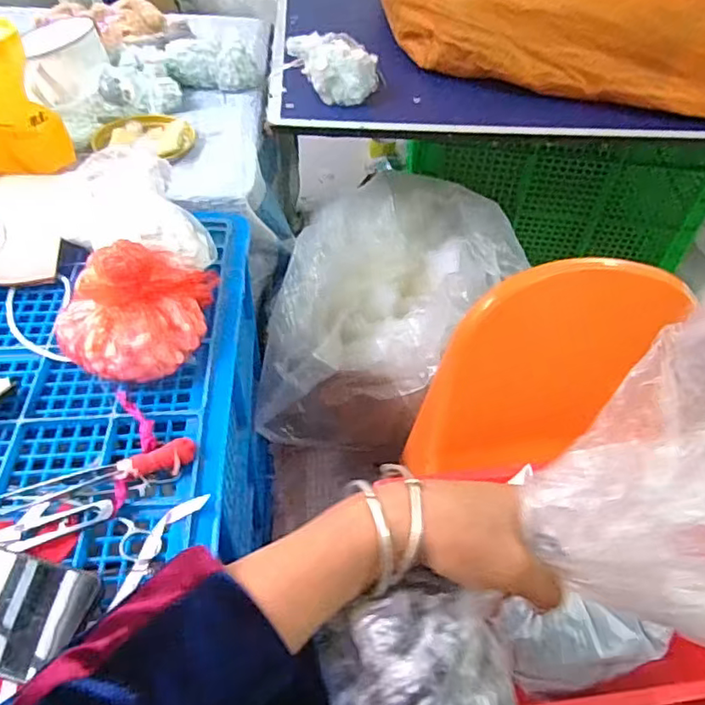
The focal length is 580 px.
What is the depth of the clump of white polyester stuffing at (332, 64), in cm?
96.4
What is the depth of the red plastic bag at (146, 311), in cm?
57.6
